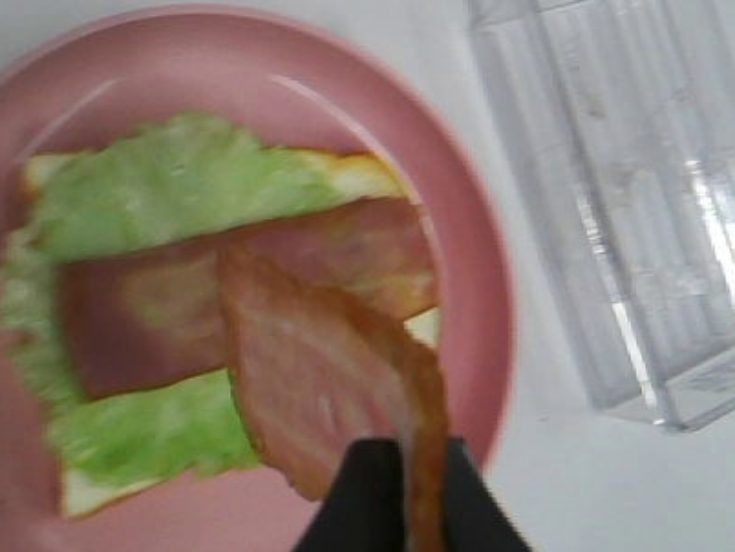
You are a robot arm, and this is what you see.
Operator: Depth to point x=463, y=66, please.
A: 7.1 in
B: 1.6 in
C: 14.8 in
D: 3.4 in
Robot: C: 14.8 in
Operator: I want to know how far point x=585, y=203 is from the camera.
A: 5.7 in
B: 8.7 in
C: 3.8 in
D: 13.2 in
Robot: D: 13.2 in
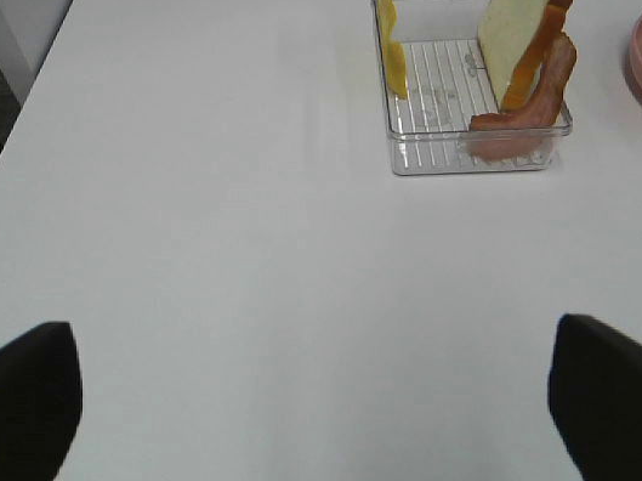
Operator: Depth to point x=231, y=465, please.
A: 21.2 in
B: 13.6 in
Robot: B: 13.6 in
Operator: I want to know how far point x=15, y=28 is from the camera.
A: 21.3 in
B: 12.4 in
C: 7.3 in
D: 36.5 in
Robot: A: 21.3 in
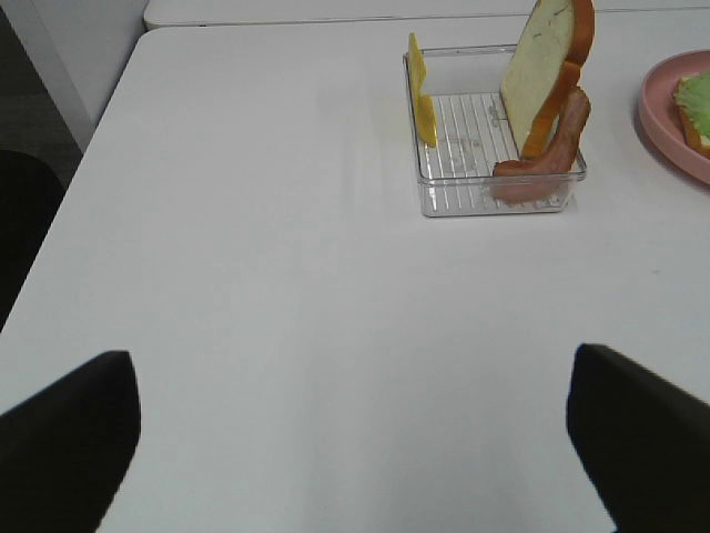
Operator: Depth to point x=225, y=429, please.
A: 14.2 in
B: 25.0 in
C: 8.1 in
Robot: A: 14.2 in
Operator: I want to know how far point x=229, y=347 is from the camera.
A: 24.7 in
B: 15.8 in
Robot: B: 15.8 in
